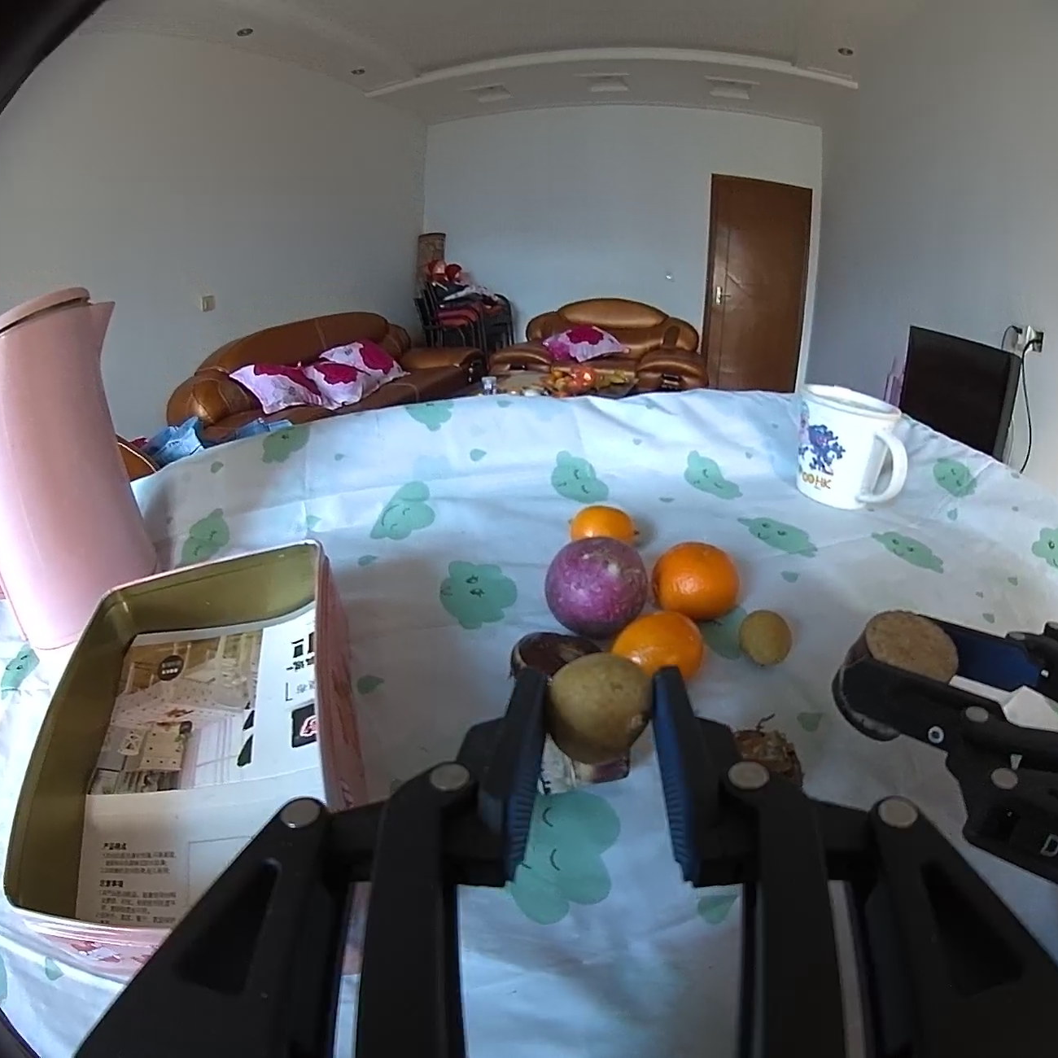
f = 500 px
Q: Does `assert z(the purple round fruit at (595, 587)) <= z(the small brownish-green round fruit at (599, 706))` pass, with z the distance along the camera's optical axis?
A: No.
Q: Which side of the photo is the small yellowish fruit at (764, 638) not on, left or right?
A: Left.
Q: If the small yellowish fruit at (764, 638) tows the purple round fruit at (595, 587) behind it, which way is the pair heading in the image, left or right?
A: Right.
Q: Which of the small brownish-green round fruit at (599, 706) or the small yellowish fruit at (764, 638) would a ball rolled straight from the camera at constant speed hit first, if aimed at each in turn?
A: The small brownish-green round fruit.
